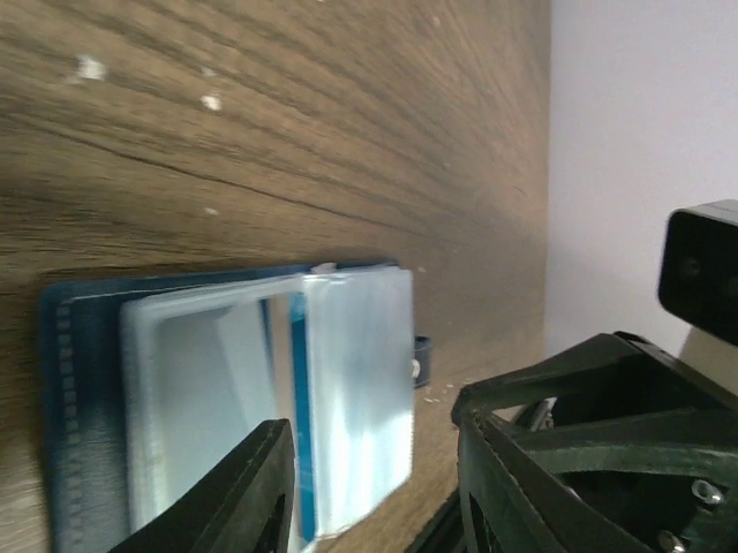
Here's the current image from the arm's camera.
Operator: Looking at this photo, what's the depth of the spot at (351, 258)? Tell me briefly.
Robot: About 19.2 centimeters from the camera.
Operator: camera to the spot at (295, 350) distance pls
Tell me briefly.
Robot: 14.4 centimeters.
Operator: Work out how much farther the spot at (243, 408) lies from the camera than the spot at (119, 194) does. Answer in a sentence.
Robot: That's about 2.3 centimeters.
Operator: The spot at (50, 441): how much farther than the spot at (228, 492)? Answer in a sentence.
Robot: It's 2.8 centimeters deeper.
Operator: I'd like the distance from the camera to the spot at (419, 298). Tell me briefly.
Robot: Roughly 25.8 centimeters.
